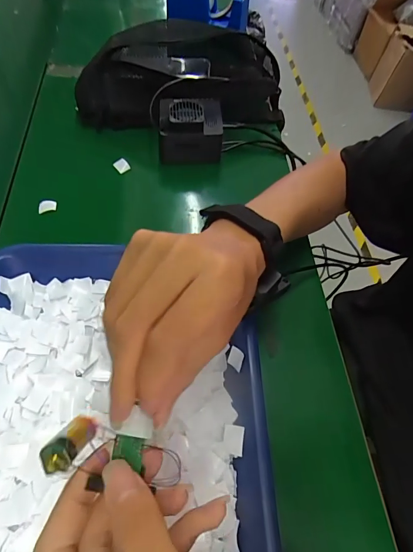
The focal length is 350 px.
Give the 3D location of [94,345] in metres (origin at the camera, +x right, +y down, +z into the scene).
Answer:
(-0.096, 0.059, 0.304)

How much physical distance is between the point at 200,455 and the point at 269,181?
36.0 centimetres

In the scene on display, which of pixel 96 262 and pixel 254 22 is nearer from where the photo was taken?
pixel 96 262

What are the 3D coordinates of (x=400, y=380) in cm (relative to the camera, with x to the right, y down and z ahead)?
(18.7, 10.0, 34.8)

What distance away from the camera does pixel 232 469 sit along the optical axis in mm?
264

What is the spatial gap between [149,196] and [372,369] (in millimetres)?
414

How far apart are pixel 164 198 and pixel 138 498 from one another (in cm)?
49.9

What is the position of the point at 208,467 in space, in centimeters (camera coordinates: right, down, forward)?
(0.1, 14.0, 26.2)

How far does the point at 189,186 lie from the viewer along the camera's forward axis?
486 mm

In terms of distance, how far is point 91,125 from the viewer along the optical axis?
0.488m

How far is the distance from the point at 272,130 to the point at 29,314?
39.6 centimetres

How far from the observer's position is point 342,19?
7.418ft

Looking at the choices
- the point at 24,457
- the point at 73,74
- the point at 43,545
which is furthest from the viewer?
the point at 73,74

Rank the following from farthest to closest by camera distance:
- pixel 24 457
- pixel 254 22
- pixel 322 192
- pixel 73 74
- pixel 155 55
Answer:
pixel 254 22 > pixel 73 74 > pixel 155 55 > pixel 322 192 > pixel 24 457

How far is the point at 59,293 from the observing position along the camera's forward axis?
13.09 inches

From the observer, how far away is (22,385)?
0.289 m

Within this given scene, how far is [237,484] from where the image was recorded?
0.847ft

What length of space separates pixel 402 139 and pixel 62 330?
0.345 m

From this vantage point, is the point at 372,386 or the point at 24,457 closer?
the point at 24,457

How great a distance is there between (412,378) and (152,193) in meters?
0.441

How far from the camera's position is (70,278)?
34.4 cm

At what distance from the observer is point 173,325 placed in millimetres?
165

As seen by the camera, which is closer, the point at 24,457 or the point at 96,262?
the point at 24,457
